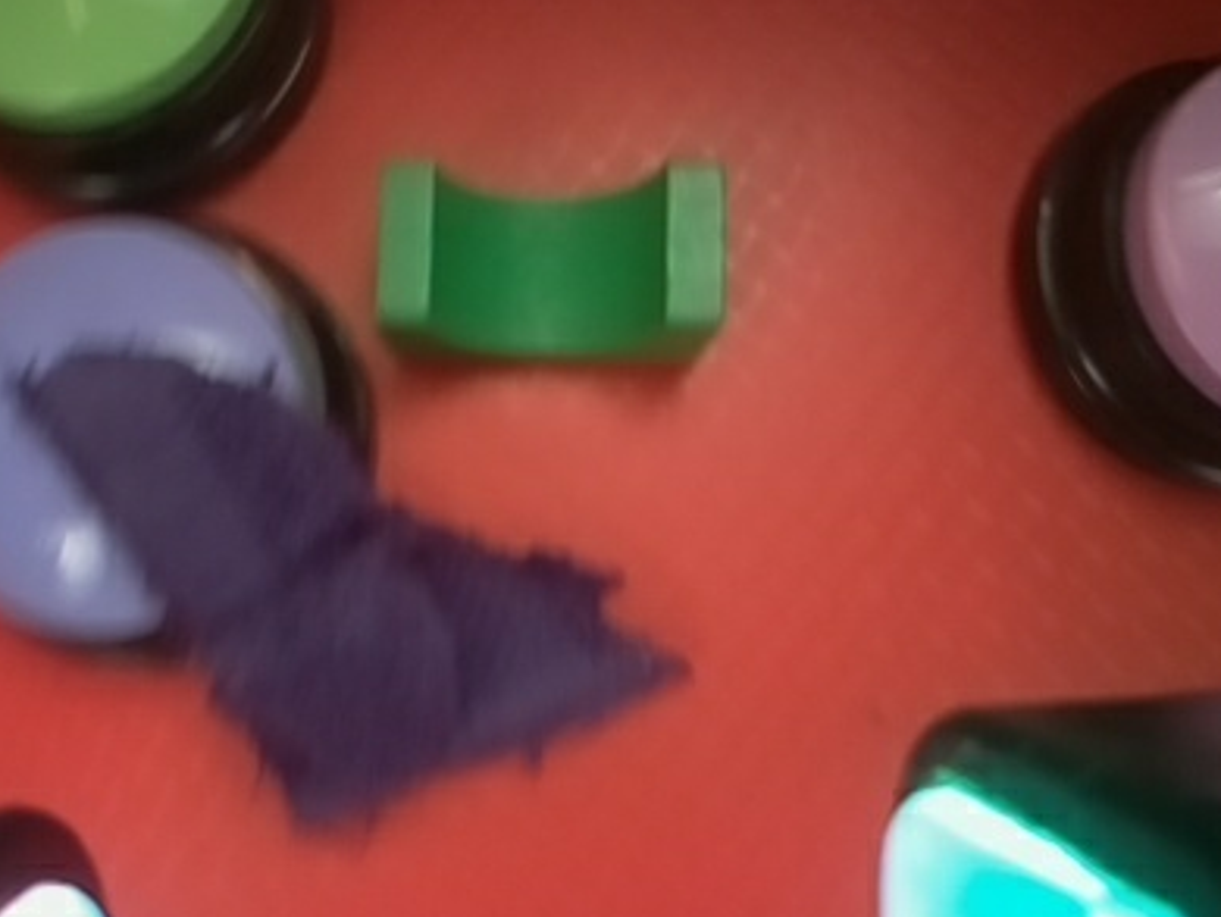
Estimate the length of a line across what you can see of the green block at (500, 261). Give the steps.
True span ~ 6.1 cm
Endpoints: (377, 261), (727, 261)
Apparent span = 727 - 377 = 350 px
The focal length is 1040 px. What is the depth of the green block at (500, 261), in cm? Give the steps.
Depth = focal length * true span / apparent span = 1040 * 6.1 / 350 = 18.1 cm
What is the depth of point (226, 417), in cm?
14.6
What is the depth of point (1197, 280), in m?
0.173
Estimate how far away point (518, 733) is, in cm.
19.3
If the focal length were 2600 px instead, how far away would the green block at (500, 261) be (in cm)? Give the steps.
Depth = focal length * true span / apparent span = 2600 * 6.1 / 350 = 45.3 cm
